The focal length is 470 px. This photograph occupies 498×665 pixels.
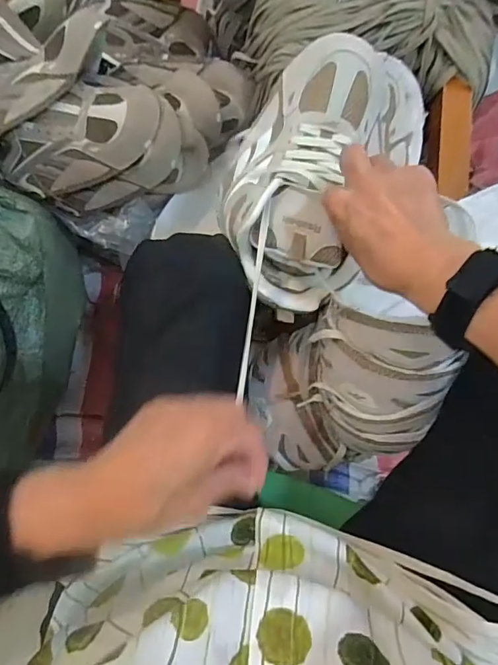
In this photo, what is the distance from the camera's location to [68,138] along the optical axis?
56.5 centimetres

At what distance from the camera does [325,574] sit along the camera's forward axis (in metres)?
0.340

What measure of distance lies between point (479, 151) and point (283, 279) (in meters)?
0.617

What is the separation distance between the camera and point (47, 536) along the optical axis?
235mm

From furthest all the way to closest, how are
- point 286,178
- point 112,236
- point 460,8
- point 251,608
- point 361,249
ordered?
point 112,236
point 460,8
point 286,178
point 361,249
point 251,608

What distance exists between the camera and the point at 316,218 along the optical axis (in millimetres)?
398

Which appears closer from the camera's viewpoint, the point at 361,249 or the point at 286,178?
the point at 361,249

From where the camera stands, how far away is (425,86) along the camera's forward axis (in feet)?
1.762

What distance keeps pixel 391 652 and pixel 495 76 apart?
2.854 ft

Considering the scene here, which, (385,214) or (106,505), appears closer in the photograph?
(106,505)

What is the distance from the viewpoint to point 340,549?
0.345 metres

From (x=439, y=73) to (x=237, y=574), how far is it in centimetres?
54.4

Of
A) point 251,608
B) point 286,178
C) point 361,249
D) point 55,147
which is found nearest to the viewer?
point 251,608

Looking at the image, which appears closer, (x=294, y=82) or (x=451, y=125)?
(x=294, y=82)

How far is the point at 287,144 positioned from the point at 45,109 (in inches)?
12.73

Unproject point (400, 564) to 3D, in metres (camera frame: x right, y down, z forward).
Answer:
(0.118, 0.180, 0.365)

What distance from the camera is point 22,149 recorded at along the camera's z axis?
1.872ft

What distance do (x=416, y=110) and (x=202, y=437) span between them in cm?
41.3

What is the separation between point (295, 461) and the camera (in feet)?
1.665

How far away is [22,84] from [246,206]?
0.363 meters

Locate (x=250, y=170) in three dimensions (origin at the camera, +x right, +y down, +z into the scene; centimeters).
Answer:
(0.1, -14.2, 41.3)

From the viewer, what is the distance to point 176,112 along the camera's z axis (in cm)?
56.8

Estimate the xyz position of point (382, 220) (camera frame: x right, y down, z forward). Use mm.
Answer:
(88, -73, 309)
